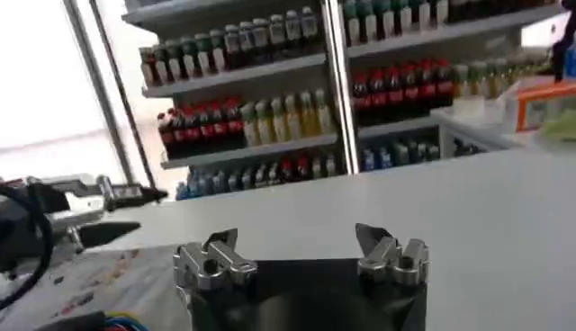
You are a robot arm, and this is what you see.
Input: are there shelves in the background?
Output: yes, there are shelves along the back.
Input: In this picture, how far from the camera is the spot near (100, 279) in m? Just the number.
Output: 0.4
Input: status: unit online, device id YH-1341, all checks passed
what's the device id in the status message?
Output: YH-1341
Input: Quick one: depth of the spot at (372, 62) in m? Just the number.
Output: 1.5
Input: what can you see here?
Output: drink bottles, shelves, a white tabletop, gripper jaws, an orange and white object
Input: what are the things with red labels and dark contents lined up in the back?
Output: bottles of dark drink
